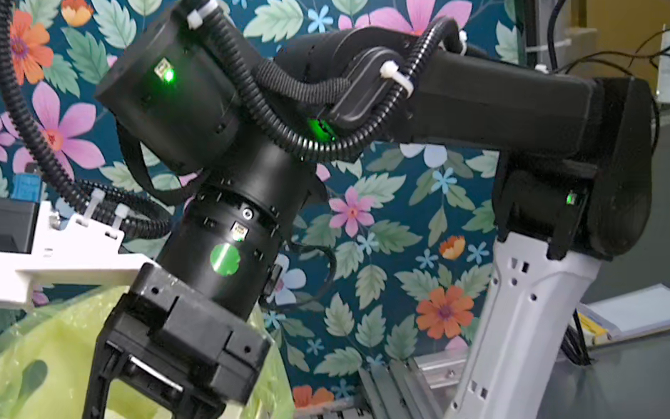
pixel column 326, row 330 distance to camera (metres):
0.775
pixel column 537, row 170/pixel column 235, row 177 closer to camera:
pixel column 235, row 177
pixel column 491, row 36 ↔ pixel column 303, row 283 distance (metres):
0.411
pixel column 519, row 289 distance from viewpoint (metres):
0.402
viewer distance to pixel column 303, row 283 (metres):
0.741
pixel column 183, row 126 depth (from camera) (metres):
0.224
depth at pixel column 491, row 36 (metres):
0.678
